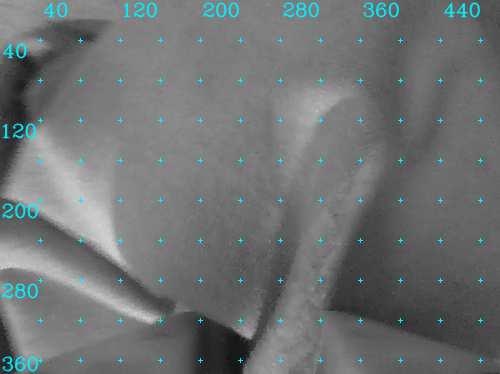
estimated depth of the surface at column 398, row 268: 99 millimetres
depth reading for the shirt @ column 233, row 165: 103 millimetres
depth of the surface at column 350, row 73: 104 millimetres
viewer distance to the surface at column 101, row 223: 107 millimetres
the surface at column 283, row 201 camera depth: 103 millimetres
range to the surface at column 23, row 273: 124 millimetres
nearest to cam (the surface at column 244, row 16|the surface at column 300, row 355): the surface at column 300, row 355
